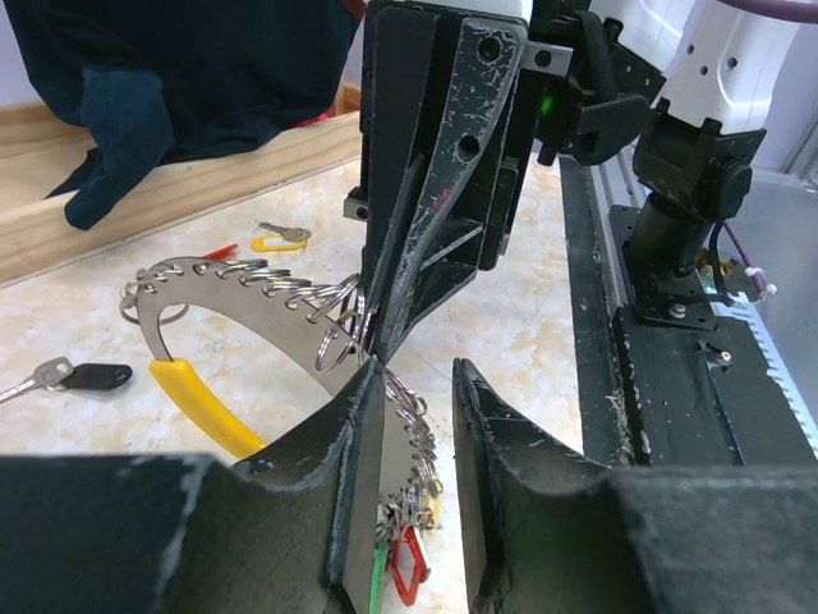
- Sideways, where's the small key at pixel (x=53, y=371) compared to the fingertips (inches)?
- 9.6 inches left, approximately.
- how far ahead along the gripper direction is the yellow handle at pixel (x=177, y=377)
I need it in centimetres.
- Estimated 1.9 centimetres.
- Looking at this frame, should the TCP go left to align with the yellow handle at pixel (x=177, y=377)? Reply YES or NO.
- YES
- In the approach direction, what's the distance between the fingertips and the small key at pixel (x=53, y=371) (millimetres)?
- It's 95 millimetres.
